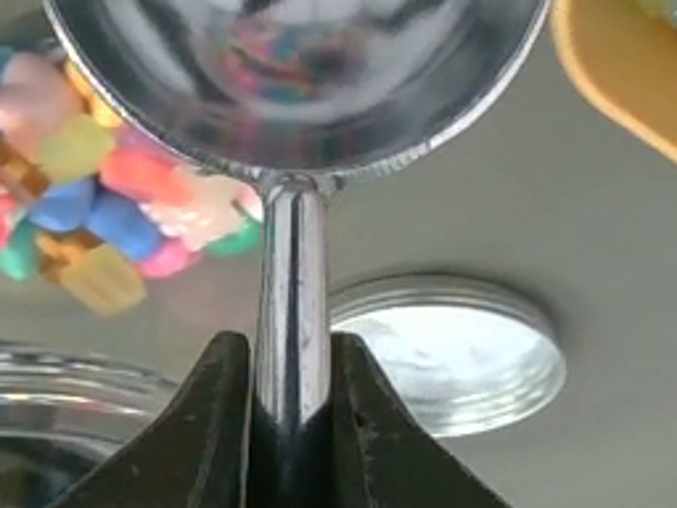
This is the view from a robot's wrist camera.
Does the surface at x=614, y=432 lie farther from the camera than the surface at x=384, y=236?
A) No B) Yes
Answer: B
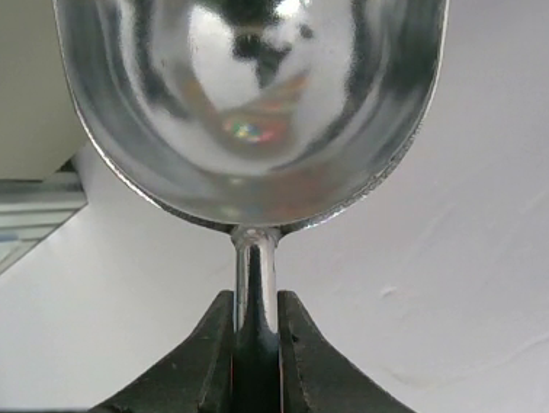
Does the surface at x=279, y=60 lie farther from the camera than the surface at x=526, y=323?
A) No B) Yes
Answer: A
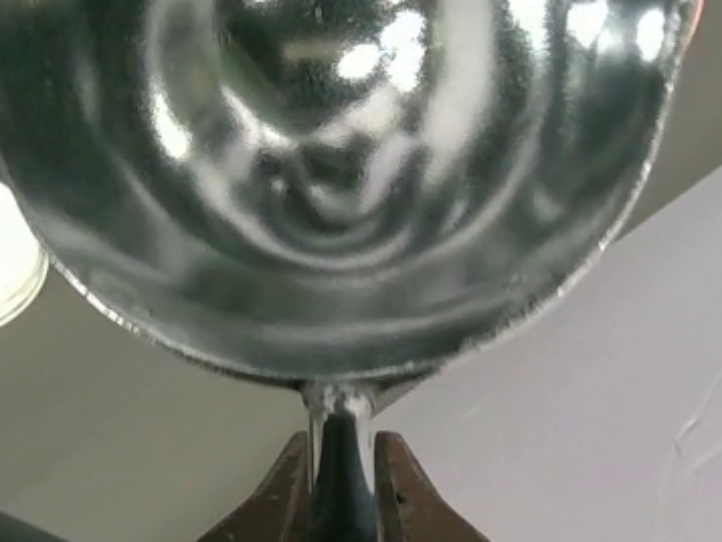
Does the surface at x=716, y=447 lie farther from the camera than the surface at x=559, y=326?
A) Yes B) No
Answer: B
